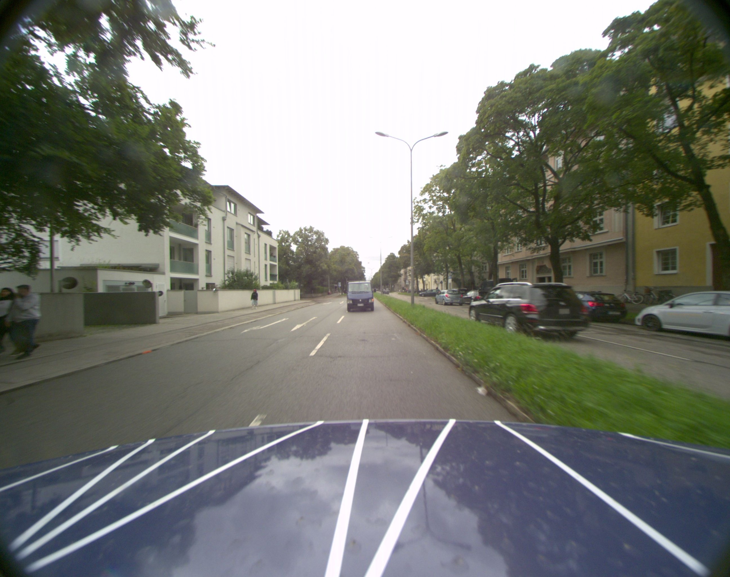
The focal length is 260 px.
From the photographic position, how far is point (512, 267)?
34.4 metres

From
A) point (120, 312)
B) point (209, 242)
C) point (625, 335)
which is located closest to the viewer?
point (625, 335)

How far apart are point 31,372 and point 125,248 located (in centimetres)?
1552

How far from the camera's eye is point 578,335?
5744 mm

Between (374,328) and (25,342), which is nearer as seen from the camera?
(25,342)

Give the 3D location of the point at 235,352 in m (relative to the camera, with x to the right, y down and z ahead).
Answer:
(-3.80, 1.75, 7.41)

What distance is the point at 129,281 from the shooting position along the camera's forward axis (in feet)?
48.8

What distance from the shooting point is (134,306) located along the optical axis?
40.5ft

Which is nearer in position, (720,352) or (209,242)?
(720,352)

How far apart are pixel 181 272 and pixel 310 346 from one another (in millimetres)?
16760

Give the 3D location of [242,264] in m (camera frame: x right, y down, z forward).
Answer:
(-13.28, -2.88, 27.52)

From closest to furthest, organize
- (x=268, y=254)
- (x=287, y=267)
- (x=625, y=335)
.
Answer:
(x=625, y=335)
(x=268, y=254)
(x=287, y=267)

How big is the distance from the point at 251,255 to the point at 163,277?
494 inches

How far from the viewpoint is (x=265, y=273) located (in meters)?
34.8

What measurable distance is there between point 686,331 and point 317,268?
1761 inches

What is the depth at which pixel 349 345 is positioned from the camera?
764 centimetres

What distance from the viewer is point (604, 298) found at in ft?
19.0

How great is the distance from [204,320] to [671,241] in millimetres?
29358

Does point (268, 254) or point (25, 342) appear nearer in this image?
point (25, 342)

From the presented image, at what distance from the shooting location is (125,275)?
14.7 metres

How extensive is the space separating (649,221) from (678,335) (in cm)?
1380

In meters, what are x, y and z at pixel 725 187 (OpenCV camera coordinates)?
(19.57, -5.66, 13.97)

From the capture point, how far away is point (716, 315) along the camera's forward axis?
749 centimetres
